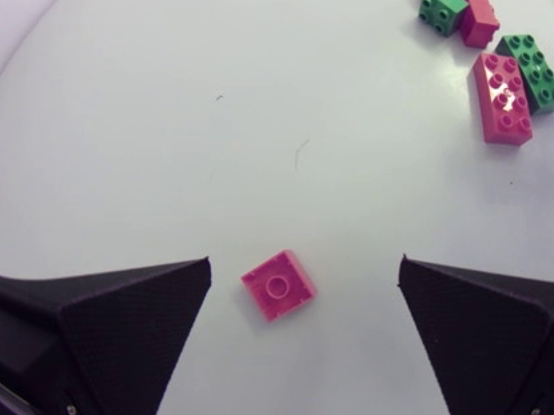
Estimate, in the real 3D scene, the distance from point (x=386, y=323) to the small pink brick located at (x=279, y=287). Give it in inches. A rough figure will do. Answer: Best guess: 3 inches.
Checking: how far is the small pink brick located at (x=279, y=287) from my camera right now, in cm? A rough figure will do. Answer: It's 17 centimeters away.
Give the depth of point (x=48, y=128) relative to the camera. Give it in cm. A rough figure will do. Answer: Close to 27 centimeters.
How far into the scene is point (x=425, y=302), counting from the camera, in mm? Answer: About 89 millimeters from the camera.
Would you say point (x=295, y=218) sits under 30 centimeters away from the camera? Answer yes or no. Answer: yes
